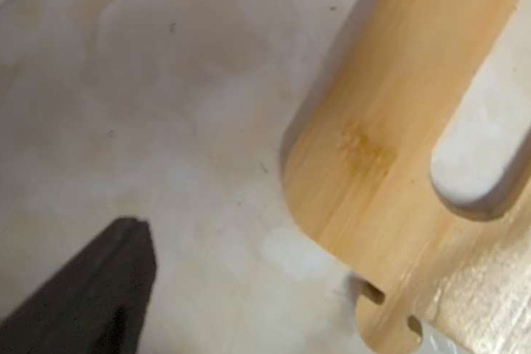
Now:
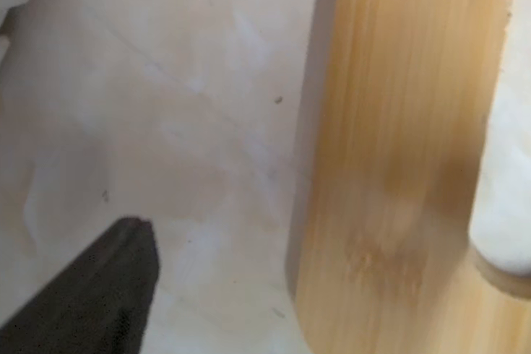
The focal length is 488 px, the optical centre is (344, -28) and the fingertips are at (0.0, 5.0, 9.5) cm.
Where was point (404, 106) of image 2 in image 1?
[422, 47]
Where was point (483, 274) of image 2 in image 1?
[432, 187]
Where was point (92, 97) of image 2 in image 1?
out of view
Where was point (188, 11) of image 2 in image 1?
out of view
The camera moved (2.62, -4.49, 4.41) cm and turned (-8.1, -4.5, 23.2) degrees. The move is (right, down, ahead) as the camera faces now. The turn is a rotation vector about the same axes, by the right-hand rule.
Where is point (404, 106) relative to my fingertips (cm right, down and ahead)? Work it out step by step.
In image 1: (422, 47)
Lens distortion: small
Corrected for the turn = (422, 47) rotated by (8.1, 4.5, -23.2) degrees = (470, -65)
Parallax in y = -65 - 106 = -171 px
Pixels from centre = -65 - (-28) = -37 px
Depth = (focal length * move down - pixels from centre * move ahead) / parallax = (488 * (-4.49) - (-37) * 4.41) / (-171) = (-2191.12 - (-163.17)) / (-171) = -2027.95 / (-171) = 11.9 cm
Right of the camera ~ 1.5 cm
Down from the camera ~ 3.1 cm
Offset = (right, down, depth) - fingertips = (1.5, 3.1, 11.9) - (0.0, 5.0, 9.5) = (1.5, -1.9, 2.4) cm
Is that point where the fingertips would close? no
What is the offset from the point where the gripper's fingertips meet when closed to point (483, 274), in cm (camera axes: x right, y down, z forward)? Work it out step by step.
In image 1: (432, 187)
Lens distortion: small
Corrected for the turn = (432, 187) rotated by (8.1, 4.5, -23.2) degrees = (529, 57)
Parallax in y = 57 - 274 = -217 px
Pixels from centre = 57 - (-28) = 85 px
Depth = (focal length * move down - pixels from centre * move ahead) / parallax = (488 * (-4.49) - 85 * 4.41) / (-217) = (-2191.12 - 374.85) / (-217) = -2565.97 / (-217) = 11.8 cm
Right of the camera ~ 3.4 cm
Down from the camera ~ 6.8 cm
Offset = (right, down, depth) - fingertips = (3.4, 6.8, 11.8) - (0.0, 5.0, 9.5) = (3.4, 1.8, 2.3) cm
Is that point where the fingertips would close? no
